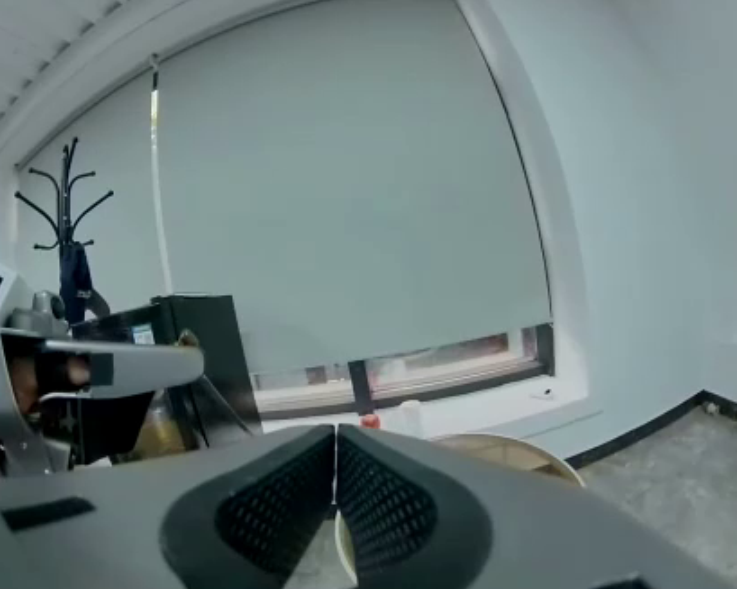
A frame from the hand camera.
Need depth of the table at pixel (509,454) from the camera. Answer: About 28.4 inches.
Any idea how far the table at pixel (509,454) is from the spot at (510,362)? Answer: About 26.0 inches.
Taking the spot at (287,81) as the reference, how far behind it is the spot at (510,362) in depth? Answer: About 10.3 inches.
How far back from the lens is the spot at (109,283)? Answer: About 43.2 inches.
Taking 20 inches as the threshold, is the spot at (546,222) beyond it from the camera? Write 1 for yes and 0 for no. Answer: 1
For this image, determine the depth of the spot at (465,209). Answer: About 41.6 inches.
